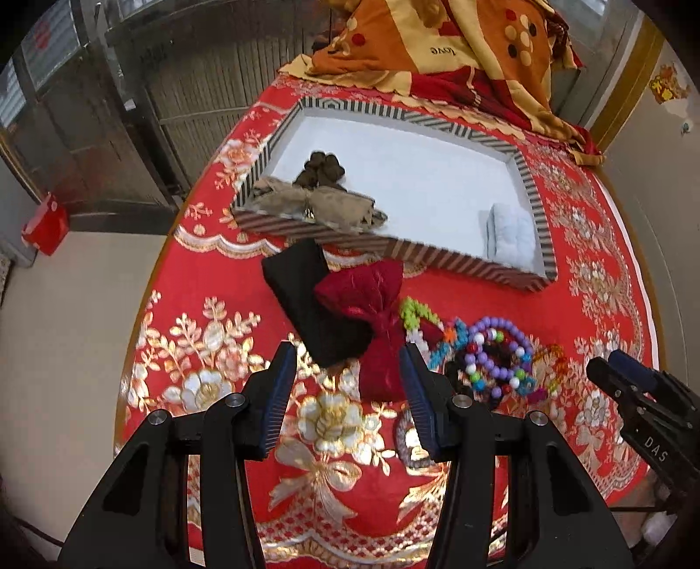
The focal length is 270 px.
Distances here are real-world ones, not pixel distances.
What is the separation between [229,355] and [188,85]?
3.136 ft

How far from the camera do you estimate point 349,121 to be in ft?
1.112

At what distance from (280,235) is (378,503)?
0.252m

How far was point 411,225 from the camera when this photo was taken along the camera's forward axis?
265 millimetres

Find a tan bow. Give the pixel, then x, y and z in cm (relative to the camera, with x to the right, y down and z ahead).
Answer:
(315, 205), at (-2.7, -7.1, 22.8)

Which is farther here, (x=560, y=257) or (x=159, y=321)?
(x=560, y=257)

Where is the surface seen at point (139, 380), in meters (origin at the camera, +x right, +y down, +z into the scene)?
(-0.184, 0.084, 0.177)

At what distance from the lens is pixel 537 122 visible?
391mm

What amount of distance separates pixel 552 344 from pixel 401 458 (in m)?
0.192

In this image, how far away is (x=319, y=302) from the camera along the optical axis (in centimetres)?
19.4

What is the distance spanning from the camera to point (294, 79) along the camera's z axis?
408 mm

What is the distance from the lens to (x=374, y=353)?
185 millimetres

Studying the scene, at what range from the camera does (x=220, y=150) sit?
286mm

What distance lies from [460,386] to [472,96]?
0.512 m

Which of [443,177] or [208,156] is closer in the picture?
[443,177]

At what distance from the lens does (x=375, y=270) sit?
0.201 m

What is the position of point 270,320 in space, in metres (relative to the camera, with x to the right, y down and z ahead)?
(-0.064, 0.029, 0.220)

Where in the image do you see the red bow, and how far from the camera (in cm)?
(372, 315), 19.3 cm

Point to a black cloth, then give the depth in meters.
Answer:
[302, 288], 0.197 meters

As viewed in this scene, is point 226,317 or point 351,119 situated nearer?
point 226,317
